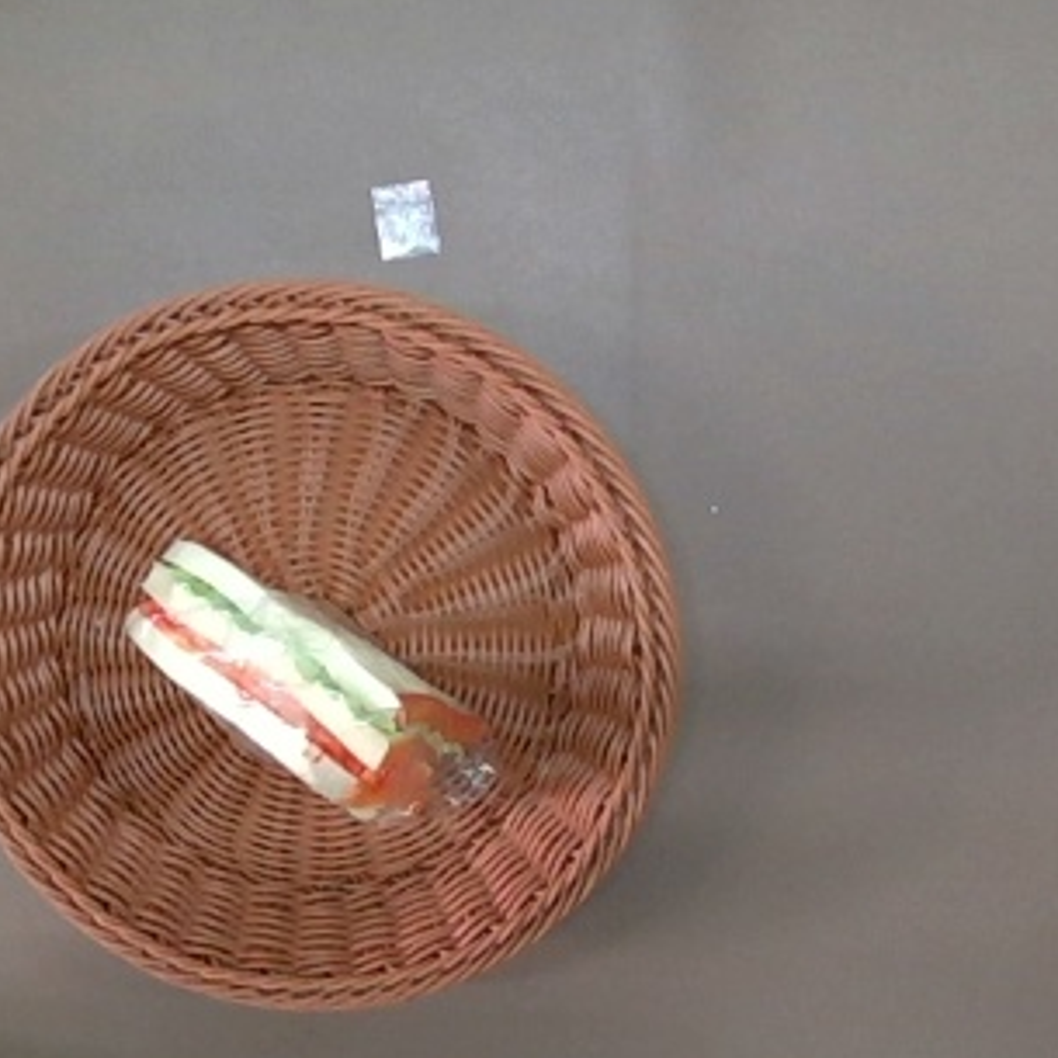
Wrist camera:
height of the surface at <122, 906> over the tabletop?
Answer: 45mm
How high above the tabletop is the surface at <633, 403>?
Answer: 0mm
